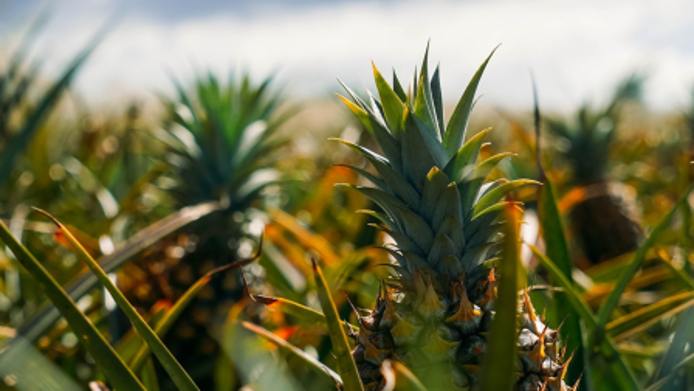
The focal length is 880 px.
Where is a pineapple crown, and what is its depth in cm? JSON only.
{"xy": [431, 176], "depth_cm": 53.6}
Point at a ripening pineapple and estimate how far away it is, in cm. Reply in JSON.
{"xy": [448, 275], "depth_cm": 56.3}
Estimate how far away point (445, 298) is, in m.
0.553
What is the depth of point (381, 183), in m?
0.575
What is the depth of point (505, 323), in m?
0.375
